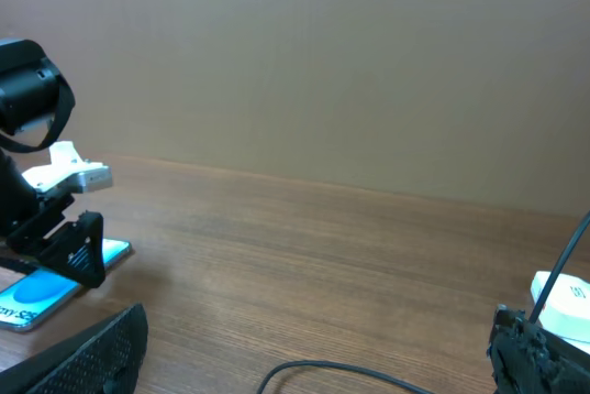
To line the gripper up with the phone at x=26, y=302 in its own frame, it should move 29.1 centimetres to the left and 17.0 centimetres down.
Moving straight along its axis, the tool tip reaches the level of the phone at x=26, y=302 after 20.0 centimetres.
